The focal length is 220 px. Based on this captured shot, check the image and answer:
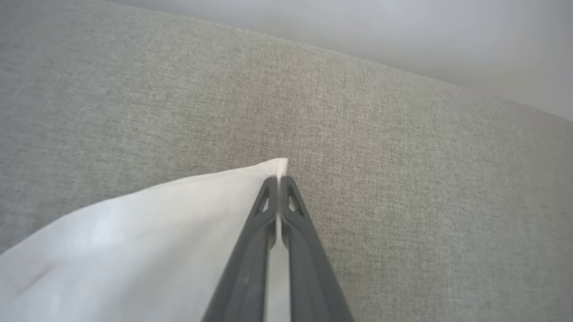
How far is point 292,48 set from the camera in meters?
0.152

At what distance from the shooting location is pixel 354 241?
114mm

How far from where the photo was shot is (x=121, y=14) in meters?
0.137

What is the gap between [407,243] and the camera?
114mm

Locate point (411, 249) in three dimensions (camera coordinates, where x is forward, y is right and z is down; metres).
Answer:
(0.113, 0.065, 0.038)

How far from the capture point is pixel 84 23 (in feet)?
0.409

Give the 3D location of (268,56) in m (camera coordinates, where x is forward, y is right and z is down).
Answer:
(0.152, -0.013, -0.084)

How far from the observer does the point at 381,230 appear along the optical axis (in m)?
0.116

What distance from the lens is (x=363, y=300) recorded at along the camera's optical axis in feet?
0.336

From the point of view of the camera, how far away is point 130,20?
0.139 m

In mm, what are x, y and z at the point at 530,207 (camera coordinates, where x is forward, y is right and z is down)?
(136, 161, 20)

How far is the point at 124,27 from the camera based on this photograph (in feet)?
0.450
